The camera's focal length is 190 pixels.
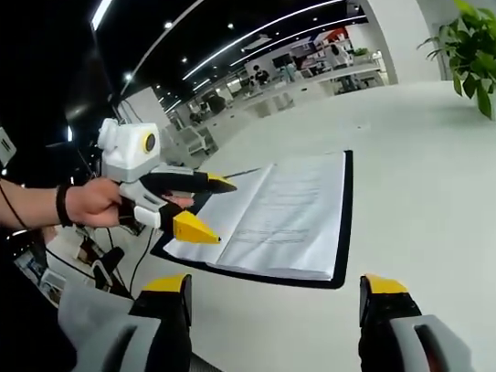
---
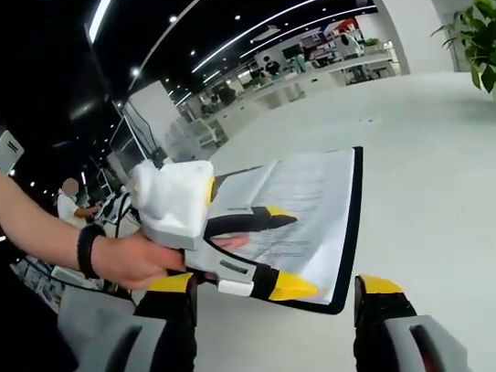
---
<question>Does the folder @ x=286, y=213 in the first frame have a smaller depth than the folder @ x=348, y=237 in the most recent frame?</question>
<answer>No</answer>
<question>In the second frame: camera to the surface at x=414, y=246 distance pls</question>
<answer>14.0 cm</answer>
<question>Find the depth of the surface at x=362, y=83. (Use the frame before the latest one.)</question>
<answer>319.7 cm</answer>
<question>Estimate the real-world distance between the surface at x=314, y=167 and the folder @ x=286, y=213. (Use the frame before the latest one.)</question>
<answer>13.8 cm</answer>
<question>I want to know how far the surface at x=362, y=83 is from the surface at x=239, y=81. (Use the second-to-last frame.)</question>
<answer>335.5 cm</answer>
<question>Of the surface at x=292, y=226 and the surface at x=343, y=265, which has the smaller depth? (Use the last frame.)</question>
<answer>The surface at x=343, y=265</answer>
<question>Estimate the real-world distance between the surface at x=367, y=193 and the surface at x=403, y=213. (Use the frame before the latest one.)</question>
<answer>7.5 cm</answer>
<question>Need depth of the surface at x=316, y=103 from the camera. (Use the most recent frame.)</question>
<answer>77.6 cm</answer>
